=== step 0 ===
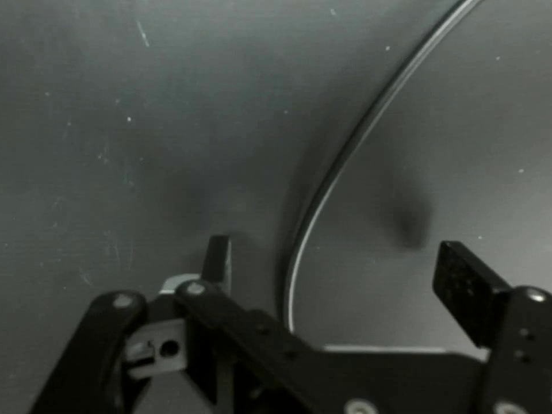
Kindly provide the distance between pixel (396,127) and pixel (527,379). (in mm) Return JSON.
{"value_mm": 98}
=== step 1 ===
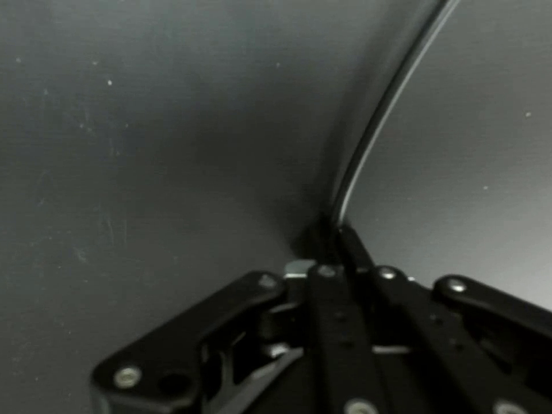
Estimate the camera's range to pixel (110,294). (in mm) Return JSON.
{"value_mm": 182}
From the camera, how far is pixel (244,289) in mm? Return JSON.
{"value_mm": 115}
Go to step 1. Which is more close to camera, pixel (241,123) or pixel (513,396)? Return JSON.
{"value": "pixel (513,396)"}
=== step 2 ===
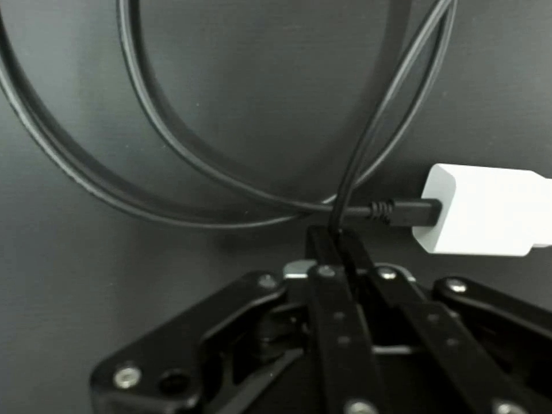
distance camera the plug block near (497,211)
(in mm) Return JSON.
{"value_mm": 190}
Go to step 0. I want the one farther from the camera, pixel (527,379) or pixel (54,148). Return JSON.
{"value": "pixel (54,148)"}
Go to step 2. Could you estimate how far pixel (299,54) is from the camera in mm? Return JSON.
{"value_mm": 173}
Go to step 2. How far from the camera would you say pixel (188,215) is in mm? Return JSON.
{"value_mm": 189}
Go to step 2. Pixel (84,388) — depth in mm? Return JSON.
{"value_mm": 77}
